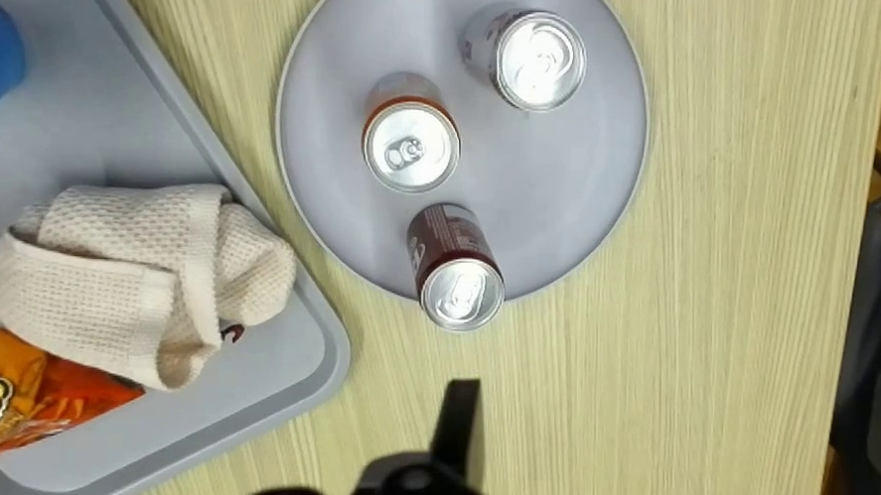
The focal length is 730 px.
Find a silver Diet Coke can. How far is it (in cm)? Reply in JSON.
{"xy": [535, 61], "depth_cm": 41.3}
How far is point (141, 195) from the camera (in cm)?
46.6
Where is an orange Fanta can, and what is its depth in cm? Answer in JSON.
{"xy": [411, 144], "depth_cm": 41.9}
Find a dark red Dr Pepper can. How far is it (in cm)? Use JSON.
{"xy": [452, 242], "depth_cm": 47.5}
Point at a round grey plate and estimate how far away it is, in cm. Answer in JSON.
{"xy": [584, 237], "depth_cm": 58.1}
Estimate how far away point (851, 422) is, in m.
1.131
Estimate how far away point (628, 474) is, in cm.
71.9
